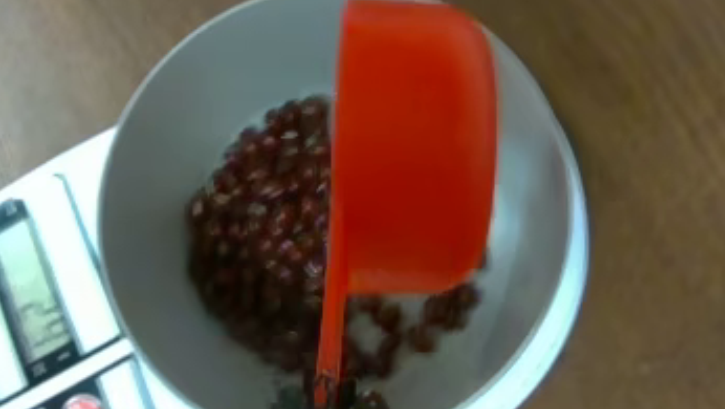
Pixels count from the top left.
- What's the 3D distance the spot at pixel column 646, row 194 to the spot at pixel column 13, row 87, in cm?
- 26 centimetres
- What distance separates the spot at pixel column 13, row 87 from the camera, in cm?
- 28 centimetres
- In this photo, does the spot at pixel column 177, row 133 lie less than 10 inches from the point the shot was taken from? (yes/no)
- yes
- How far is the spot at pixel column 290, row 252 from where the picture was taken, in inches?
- 8 inches
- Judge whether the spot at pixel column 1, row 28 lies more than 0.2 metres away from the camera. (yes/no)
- yes
